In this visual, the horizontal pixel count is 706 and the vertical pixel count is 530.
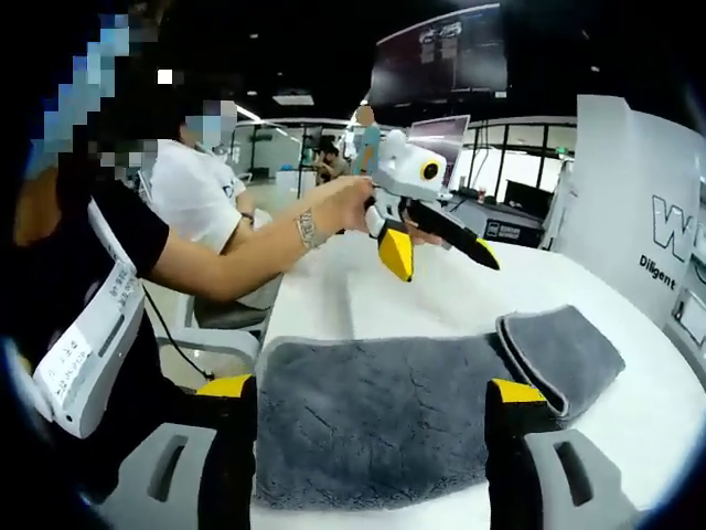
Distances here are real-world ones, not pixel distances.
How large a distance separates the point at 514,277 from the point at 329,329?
447 mm

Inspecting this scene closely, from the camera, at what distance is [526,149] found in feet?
9.171

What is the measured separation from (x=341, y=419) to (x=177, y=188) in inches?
20.41

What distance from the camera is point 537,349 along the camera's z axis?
0.692 ft

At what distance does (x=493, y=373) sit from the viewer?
0.666 feet

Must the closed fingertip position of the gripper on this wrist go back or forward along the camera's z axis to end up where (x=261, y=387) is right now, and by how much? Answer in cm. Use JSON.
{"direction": "forward", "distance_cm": 2.7}

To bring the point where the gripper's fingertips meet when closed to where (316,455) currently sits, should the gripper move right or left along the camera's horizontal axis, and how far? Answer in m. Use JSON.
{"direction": "left", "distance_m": 0.044}

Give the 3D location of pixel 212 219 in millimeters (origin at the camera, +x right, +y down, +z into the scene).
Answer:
(-330, -121, 414)

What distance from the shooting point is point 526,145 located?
9.077 ft

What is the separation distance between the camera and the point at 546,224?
1886 mm

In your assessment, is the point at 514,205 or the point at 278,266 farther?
the point at 514,205

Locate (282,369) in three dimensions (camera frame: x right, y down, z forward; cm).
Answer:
(-7.1, 8.1, 18.0)

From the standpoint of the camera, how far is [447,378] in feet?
0.655

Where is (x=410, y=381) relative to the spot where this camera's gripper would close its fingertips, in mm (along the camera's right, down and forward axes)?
(30, 42, 67)

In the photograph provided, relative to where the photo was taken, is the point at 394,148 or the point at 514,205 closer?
the point at 394,148

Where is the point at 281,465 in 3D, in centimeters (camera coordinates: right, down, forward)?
(-5.4, 12.2, 10.5)

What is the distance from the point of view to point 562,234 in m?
1.837

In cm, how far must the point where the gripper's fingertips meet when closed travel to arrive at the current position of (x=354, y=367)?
8.7

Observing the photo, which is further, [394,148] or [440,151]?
[440,151]

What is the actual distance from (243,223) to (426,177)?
438mm

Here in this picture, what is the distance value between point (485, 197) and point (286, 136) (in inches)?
198.05

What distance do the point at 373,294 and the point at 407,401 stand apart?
186 millimetres

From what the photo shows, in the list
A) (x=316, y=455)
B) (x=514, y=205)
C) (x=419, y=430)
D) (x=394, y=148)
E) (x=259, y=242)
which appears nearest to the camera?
(x=316, y=455)

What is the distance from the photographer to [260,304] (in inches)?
25.66

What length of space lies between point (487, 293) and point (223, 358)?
0.544m

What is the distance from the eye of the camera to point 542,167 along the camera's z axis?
100.33 inches

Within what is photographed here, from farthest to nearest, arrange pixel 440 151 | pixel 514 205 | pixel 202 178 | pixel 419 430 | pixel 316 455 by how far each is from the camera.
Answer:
1. pixel 514 205
2. pixel 440 151
3. pixel 202 178
4. pixel 419 430
5. pixel 316 455
